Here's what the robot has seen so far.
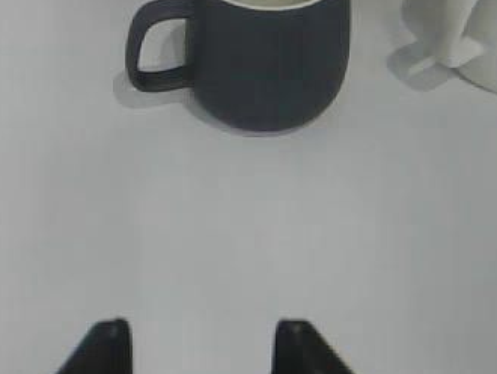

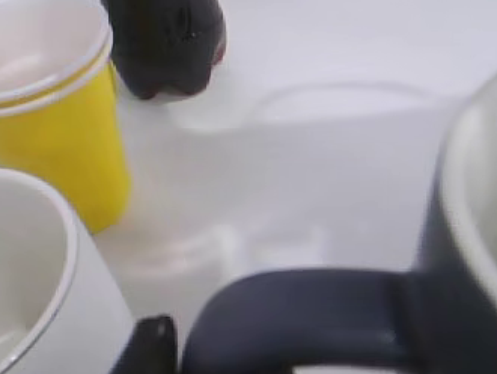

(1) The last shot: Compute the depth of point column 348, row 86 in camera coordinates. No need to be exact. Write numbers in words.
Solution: Fourteen inches.
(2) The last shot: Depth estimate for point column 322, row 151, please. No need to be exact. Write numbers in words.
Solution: Thirteen inches.
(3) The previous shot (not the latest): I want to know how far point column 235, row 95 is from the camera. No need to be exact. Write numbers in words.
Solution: Fifteen inches.
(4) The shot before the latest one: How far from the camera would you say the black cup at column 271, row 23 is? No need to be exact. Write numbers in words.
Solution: Fourteen inches.
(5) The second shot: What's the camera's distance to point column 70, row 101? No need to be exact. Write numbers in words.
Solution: Ten inches.
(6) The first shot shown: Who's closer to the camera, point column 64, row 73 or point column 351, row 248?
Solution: Point column 351, row 248.
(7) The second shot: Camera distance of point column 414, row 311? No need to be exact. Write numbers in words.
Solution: Three inches.
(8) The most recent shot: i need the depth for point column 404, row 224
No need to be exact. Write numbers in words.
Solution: Eleven inches.
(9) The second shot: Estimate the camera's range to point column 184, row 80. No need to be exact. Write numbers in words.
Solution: Fourteen inches.
